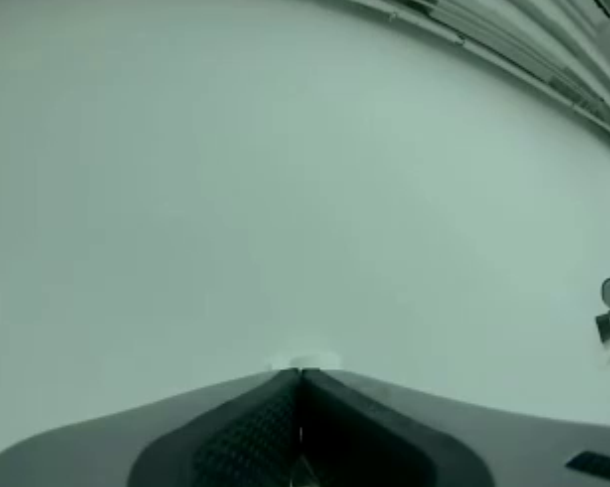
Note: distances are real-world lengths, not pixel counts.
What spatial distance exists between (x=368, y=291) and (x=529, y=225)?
729 mm

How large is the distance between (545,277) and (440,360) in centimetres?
55.7

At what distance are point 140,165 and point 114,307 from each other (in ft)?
0.895

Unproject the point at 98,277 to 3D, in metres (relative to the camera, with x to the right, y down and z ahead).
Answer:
(-0.329, 0.058, 0.422)

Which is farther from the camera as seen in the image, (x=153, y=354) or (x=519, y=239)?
(x=519, y=239)

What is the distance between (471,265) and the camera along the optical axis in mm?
704

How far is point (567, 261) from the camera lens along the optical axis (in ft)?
2.954

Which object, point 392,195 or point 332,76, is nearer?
point 392,195

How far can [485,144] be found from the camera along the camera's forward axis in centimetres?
101.5

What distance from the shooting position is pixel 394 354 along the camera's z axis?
0.534m

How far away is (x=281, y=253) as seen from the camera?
21.44 inches

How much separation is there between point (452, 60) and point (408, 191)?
1.148m

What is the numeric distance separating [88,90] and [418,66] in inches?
47.96

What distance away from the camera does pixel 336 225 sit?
2.001 ft

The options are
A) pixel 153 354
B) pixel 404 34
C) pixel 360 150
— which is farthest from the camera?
pixel 404 34

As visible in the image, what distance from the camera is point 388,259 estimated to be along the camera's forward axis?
61.7 cm

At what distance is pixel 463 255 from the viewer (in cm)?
70.8

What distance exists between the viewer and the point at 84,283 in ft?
1.348

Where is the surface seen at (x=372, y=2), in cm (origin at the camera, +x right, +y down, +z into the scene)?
(32.3, -111.4, 113.9)

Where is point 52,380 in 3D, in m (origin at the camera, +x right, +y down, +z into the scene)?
(-0.365, 0.207, 0.341)

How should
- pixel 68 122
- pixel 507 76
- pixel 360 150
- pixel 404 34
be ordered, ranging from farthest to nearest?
pixel 507 76, pixel 404 34, pixel 360 150, pixel 68 122

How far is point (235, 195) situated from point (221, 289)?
18.7 cm

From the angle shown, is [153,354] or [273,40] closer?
[153,354]
